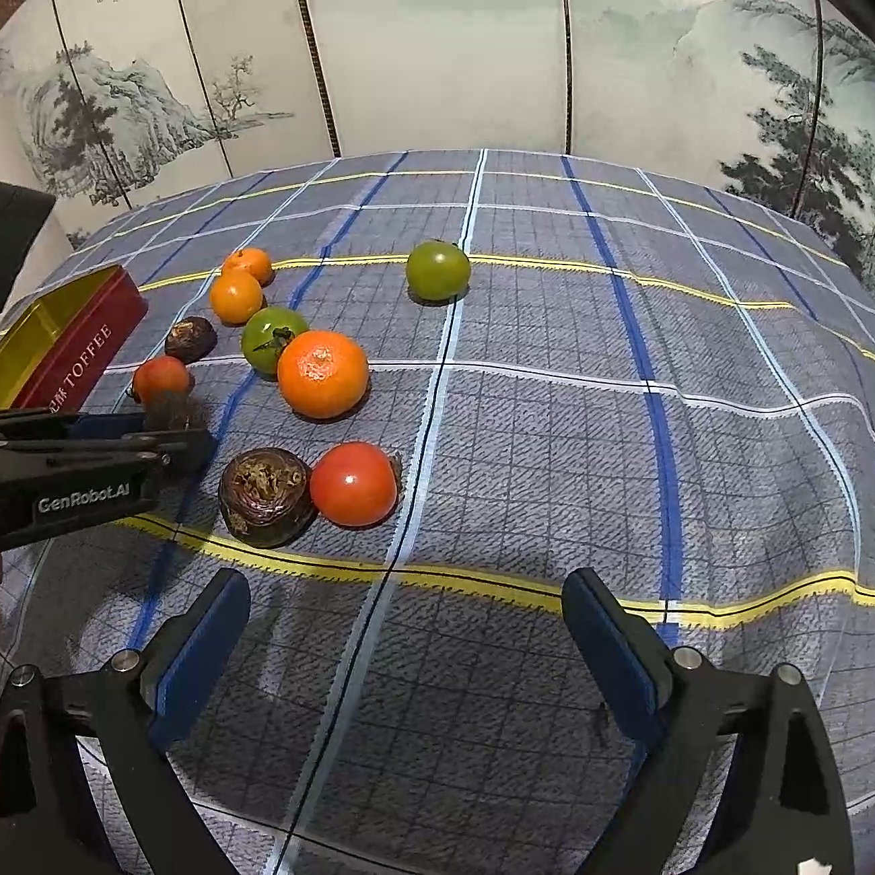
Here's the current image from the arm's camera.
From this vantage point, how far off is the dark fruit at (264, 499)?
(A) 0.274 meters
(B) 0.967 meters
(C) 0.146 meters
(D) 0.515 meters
(C) 0.146 meters
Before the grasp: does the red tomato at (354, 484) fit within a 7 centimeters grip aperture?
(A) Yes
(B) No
(A) Yes
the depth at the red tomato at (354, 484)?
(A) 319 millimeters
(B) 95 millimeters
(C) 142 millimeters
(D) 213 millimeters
(C) 142 millimeters
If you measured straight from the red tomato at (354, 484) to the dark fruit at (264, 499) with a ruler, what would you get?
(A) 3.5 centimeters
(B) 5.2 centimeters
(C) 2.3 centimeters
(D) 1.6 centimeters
(A) 3.5 centimeters
